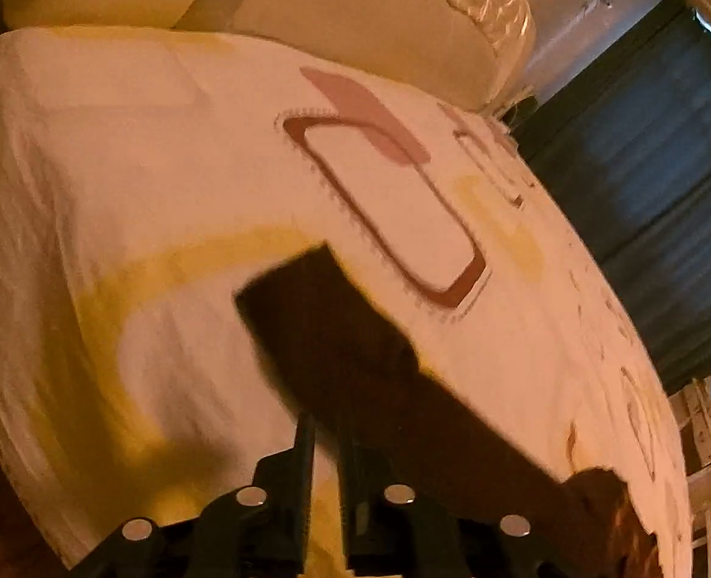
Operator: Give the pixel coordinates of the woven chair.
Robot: no woven chair visible
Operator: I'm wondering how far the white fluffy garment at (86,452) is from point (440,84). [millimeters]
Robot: white fluffy garment not found
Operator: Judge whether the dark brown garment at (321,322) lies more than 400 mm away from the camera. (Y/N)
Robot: N
